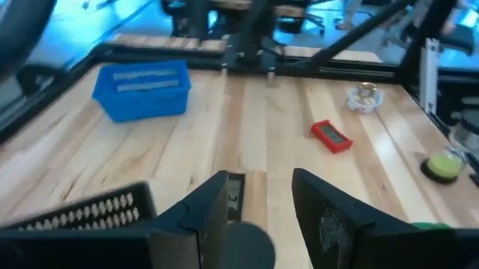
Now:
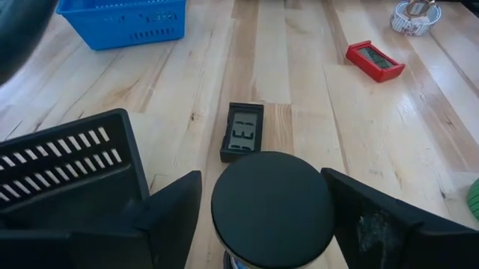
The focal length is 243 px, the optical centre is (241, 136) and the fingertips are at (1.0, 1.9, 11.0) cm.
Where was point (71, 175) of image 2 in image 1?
[103, 228]
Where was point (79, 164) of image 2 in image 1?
[109, 220]
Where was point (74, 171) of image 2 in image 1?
[105, 225]
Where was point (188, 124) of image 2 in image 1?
[188, 187]
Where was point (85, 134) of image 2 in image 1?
[118, 200]
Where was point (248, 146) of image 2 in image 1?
[233, 206]
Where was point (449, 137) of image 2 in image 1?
[382, 199]
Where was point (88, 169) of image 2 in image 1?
[115, 224]
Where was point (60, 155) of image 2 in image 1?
[98, 214]
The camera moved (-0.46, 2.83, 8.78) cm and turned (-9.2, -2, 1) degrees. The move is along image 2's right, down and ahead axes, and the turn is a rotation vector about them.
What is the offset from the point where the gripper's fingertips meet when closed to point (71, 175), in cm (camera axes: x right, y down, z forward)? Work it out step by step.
Match in image 1: (103, 228)
Lens distortion: small
With the camera's turn undone = (103, 228) rotated by (9.2, 2, -1) degrees = (121, 186)
Shift in x = 121 - 71 = 50 px
Pixels from centre = 121 - 241 = -120 px
Depth = (focal length * move right - pixels from centre * move ahead) / shift = (243 * (-0.46) - (-120) * 8.78) / 50 = (-111.78 - (-1053.6)) / 50 = 941.82 / 50 = 18.8 cm
Right of the camera = (x - centre x) * depth / focal length = (71 - 241) * 18.8 / 243 = -13.2 cm
Down from the camera = (y - centre y) * depth / focal length = (175 - 136) * 18.8 / 243 = 3.0 cm
From the fingertips = (right, down, depth) - fingertips = (-13.2, 3.0, 18.8) - (1.0, 1.9, 11.0) = (-14.2, 1.1, 7.8) cm
Is that point where the fingertips would close? no
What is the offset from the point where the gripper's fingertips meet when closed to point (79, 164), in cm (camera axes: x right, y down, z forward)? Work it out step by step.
Match in image 1: (109, 220)
Lens distortion: small
With the camera's turn undone = (109, 220) rotated by (9.2, 2, -1) degrees = (126, 179)
Shift in x = 126 - 79 = 47 px
Pixels from centre = 126 - 241 = -115 px
Depth = (focal length * move right - pixels from centre * move ahead) / shift = (243 * (-0.46) - (-115) * 8.78) / 47 = (-111.78 - (-1009.7)) / 47 = 897.92 / 47 = 19.1 cm
Right of the camera = (x - centre x) * depth / focal length = (79 - 241) * 19.1 / 243 = -12.7 cm
Down from the camera = (y - centre y) * depth / focal length = (164 - 136) * 19.1 / 243 = 2.2 cm
From the fingertips = (right, down, depth) - fingertips = (-12.7, 2.2, 19.1) - (1.0, 1.9, 11.0) = (-13.7, 0.3, 8.1) cm
Is that point where the fingertips would close? no
